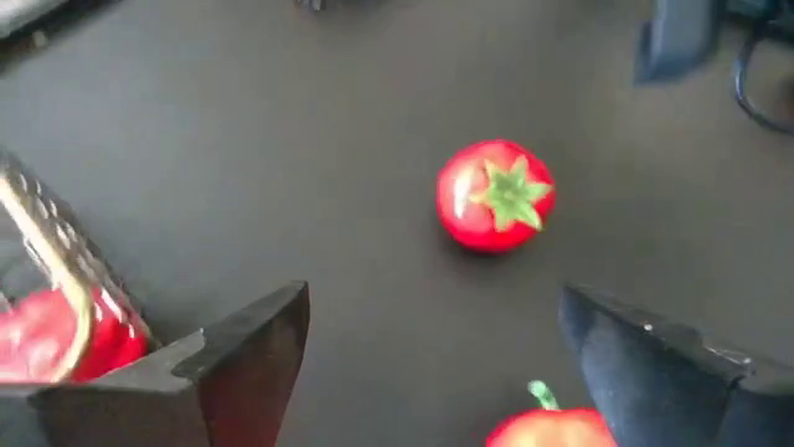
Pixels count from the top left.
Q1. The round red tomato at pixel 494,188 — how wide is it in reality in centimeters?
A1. 6.6cm

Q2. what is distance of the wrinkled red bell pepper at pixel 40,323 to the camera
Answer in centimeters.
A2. 20.0cm

